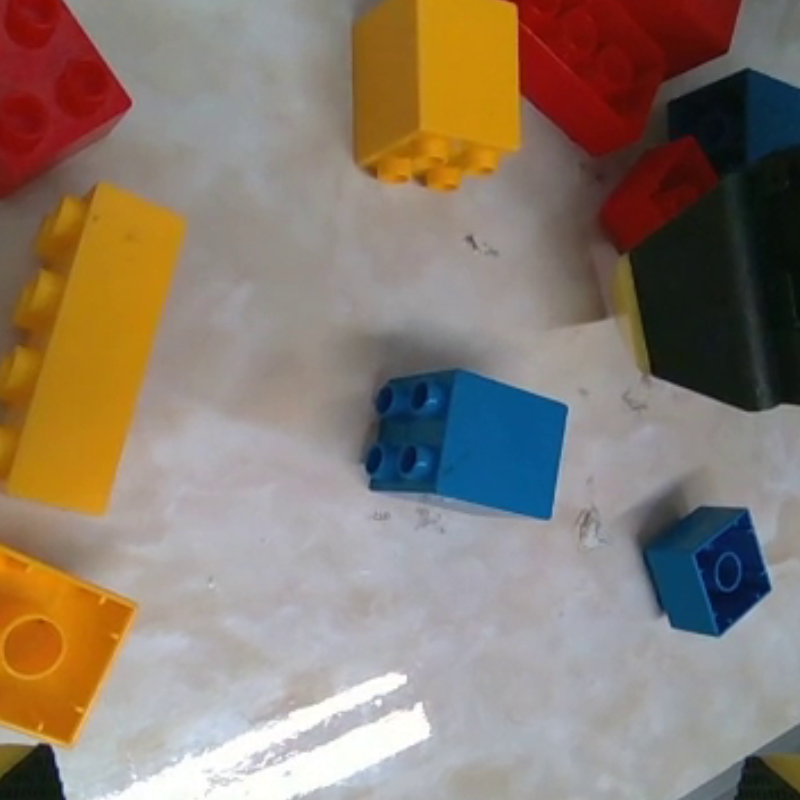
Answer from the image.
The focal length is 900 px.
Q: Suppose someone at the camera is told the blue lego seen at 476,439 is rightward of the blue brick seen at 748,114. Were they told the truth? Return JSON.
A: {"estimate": "no"}
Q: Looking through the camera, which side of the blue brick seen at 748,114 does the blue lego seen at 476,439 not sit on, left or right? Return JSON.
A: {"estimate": "right"}
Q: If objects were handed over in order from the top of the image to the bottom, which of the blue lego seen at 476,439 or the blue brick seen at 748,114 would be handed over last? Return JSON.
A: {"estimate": "the blue lego"}
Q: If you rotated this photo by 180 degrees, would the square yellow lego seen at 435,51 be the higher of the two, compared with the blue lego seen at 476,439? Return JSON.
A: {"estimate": "no"}
